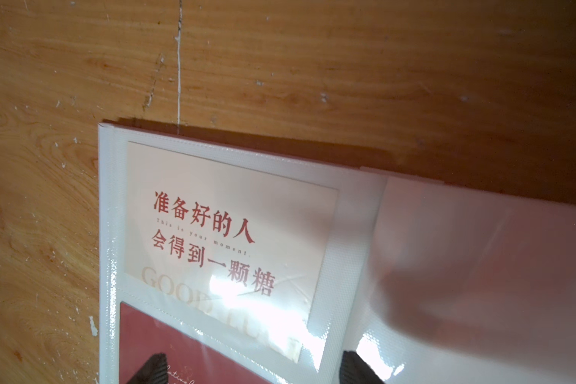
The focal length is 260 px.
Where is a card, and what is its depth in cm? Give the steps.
Location: (228, 230)
Edge pixels: (201, 311), (234, 165)
Size in the image = √((234 - 201)² + (311 - 165)²) = 150 px
True size ≈ 9.3 cm
Depth = focal length · true size / size in the image = 260 · 9.3 / 150 = 16.1 cm
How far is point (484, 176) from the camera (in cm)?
10.8
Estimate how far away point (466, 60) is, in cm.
10.7
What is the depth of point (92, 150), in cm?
20.9
